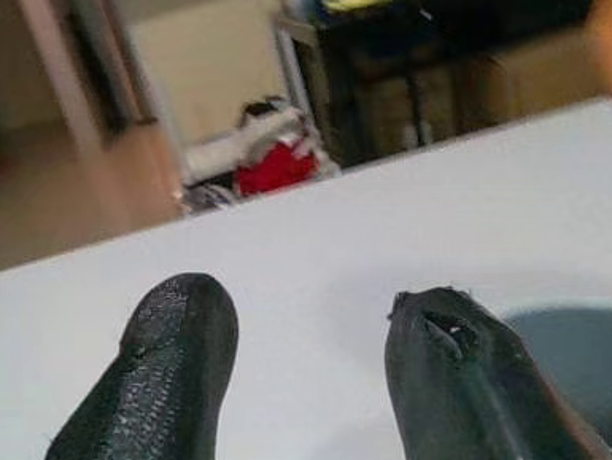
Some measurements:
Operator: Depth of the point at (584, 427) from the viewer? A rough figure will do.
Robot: Approx. 7 cm
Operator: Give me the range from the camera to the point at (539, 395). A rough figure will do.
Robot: Approx. 7 cm
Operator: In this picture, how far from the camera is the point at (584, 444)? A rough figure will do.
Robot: Approx. 7 cm
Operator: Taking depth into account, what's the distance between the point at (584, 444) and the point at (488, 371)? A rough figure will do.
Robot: Approx. 1 cm
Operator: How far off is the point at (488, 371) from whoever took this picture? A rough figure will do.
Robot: Approx. 7 cm
